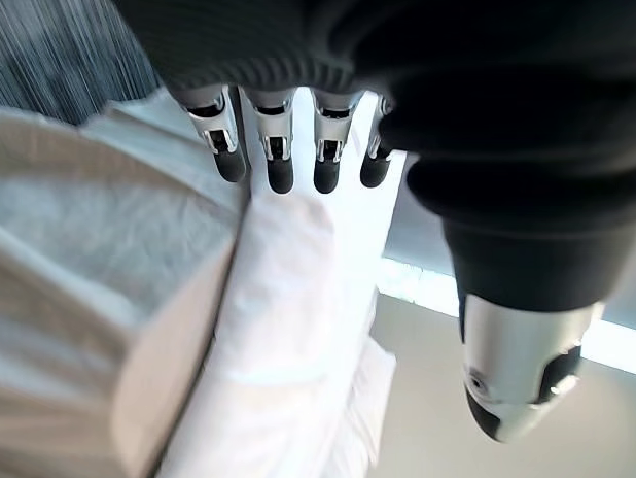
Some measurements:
The spot at (372, 82) is less than 4 centimeters from camera, true?
[a] No
[b] Yes

a

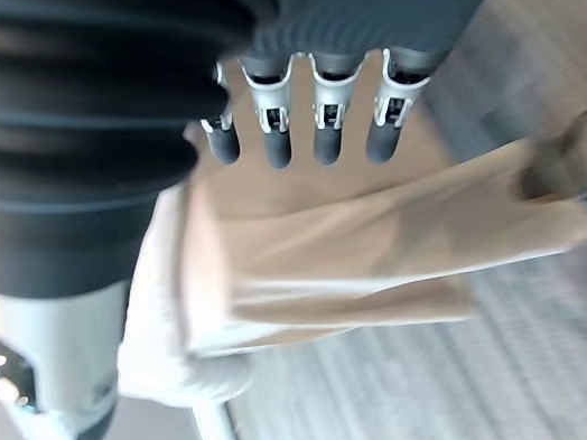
The spot at (558, 403) is less than 26 centimeters from camera, true?
[a] No
[b] Yes

a

